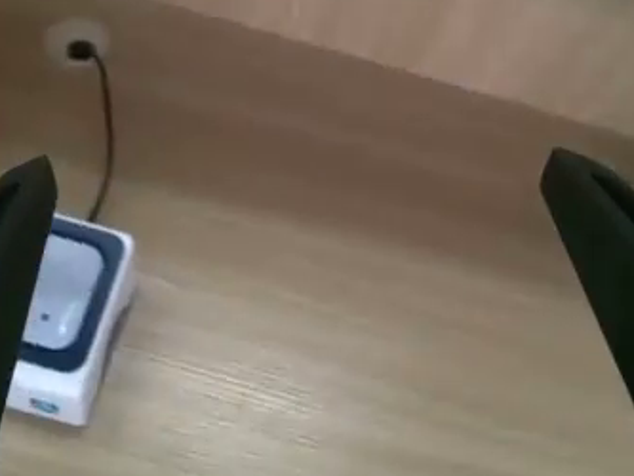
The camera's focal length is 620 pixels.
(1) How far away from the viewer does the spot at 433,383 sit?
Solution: Approximately 18.7 in
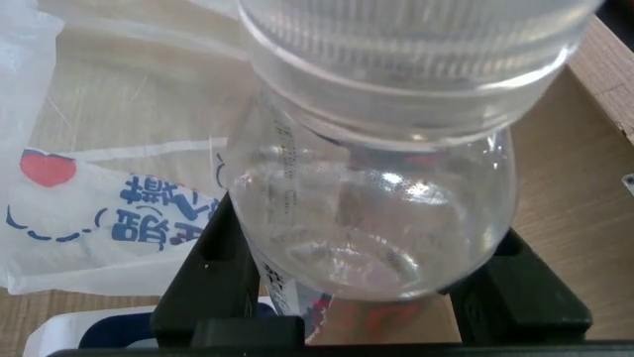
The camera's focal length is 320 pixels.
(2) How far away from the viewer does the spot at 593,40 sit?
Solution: Approximately 7.5 in
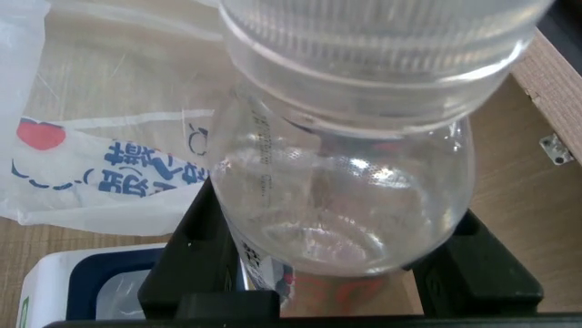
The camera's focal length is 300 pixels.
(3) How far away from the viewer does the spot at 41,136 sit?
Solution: Approximately 8.5 in
